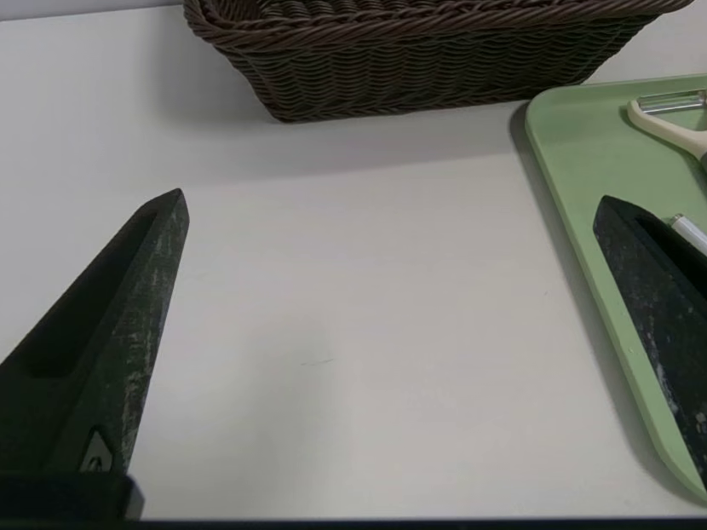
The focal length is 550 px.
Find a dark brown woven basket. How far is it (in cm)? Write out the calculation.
Pixel: (376, 15)
Edges: (186, 19), (652, 19)
Size in pixels = 652 - 186 = 466 px
True size ≈ 26.3 cm
Depth = focal length × true size / size in pixels = 550 × 26.3 / 466 = 31.0 cm
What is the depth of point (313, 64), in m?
0.321
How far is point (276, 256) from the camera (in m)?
0.323
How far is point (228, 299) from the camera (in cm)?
30.7
